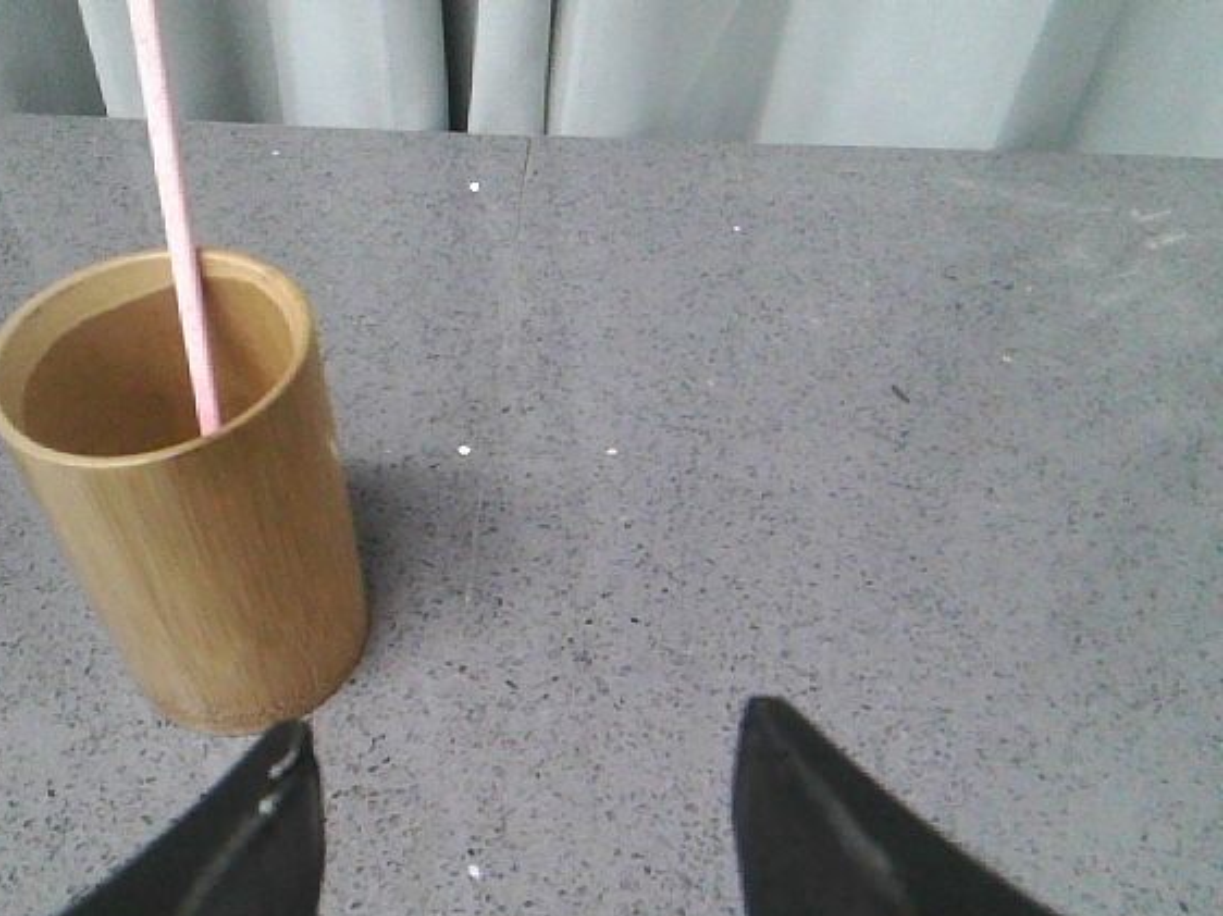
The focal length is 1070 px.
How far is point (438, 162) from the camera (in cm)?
55.7
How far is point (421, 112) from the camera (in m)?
0.574
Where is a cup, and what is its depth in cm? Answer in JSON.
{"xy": [209, 545], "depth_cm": 26.5}
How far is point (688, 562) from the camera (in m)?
0.384
